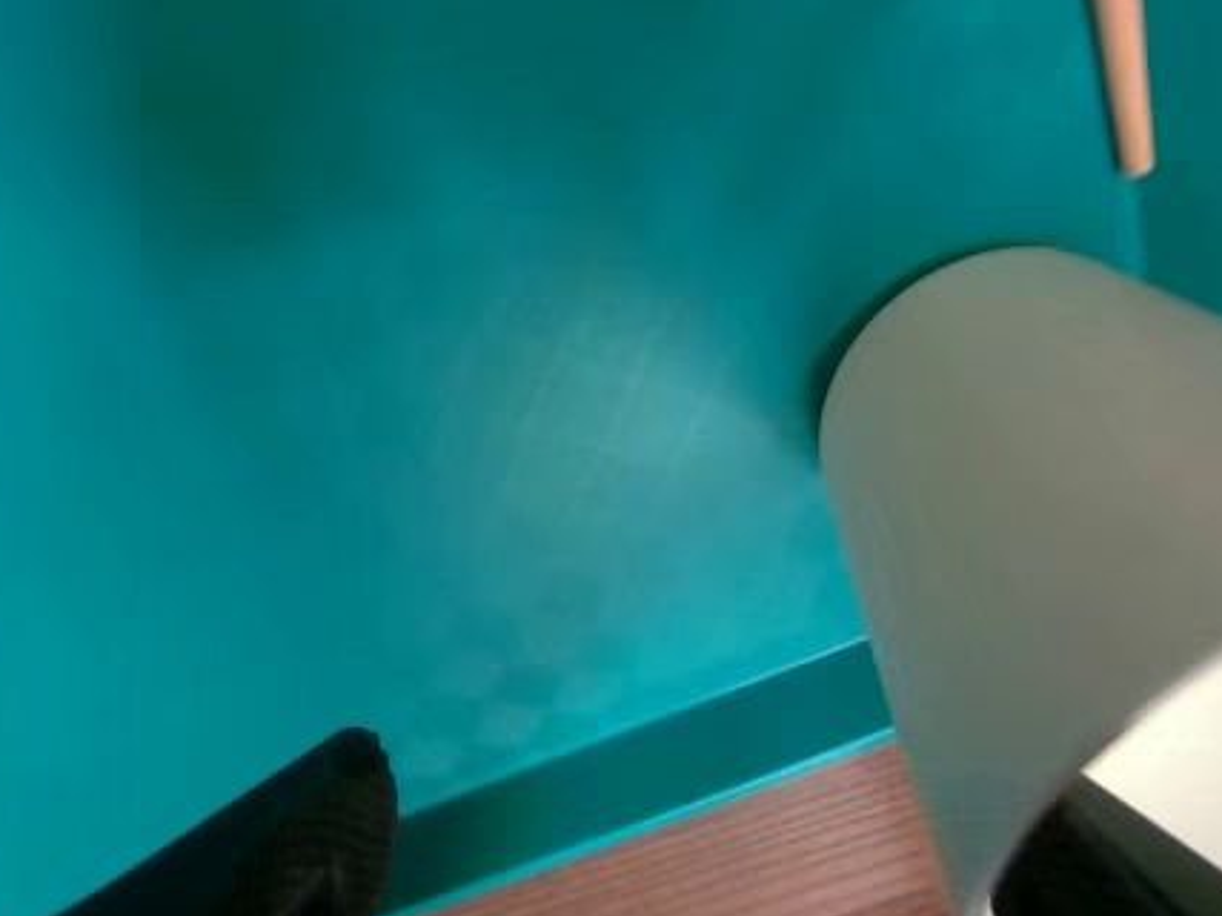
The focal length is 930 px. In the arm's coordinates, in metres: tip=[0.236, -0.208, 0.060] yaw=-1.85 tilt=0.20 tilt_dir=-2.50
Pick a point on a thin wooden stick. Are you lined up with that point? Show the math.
Thin wooden stick: at (1120, 7)
Where the gripper would land: (622, 439)
Offset right in the image ≈ 0.066 m
Offset up in the image ≈ 0.063 m
Image right, in the arm's axes = (cos(yaw), sin(yaw)) = (cos(-1.85), sin(-1.85)) = (-0.276, -0.961)
Image up, in the arm's axes = (-sin(yaw), cos(yaw)) = (0.961, -0.276)
Move = offset right × image right + offset up × image up = 0.066 × (-0.276, -0.961) + 0.063 × (0.961, -0.276) = (0.042, -0.081) m
Goal = tip + move = (0.236, -0.208) + (0.042, -0.081) = (0.278, -0.289) m
Length of the move = √(0.042² + (-0.081)²) = 0.091 m
Lined up (within 0.02 m)? 0.091 ≥ 0.02, so no
